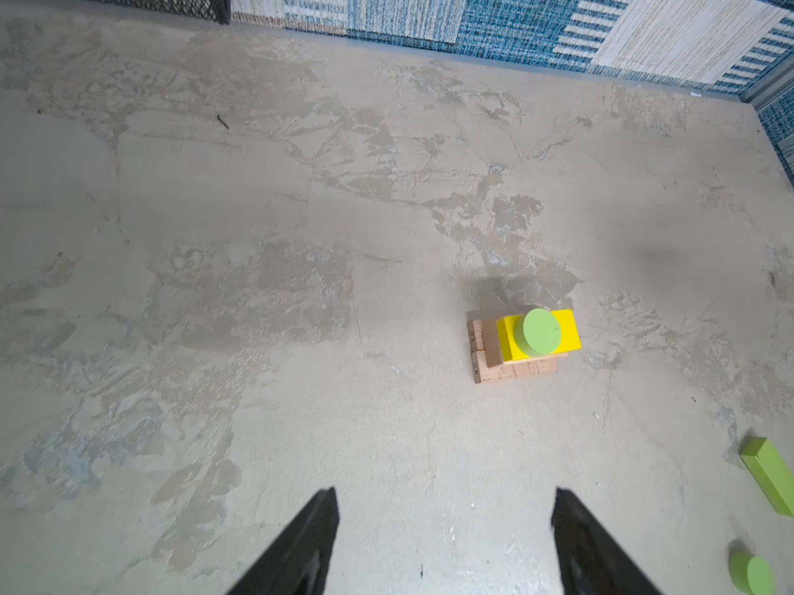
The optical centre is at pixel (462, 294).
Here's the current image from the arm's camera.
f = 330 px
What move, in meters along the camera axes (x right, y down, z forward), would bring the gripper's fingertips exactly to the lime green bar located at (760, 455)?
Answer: [0.311, 0.104, 0.234]
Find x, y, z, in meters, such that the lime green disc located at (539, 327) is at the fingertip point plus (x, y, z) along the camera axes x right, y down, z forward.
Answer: [0.066, -0.025, 0.138]
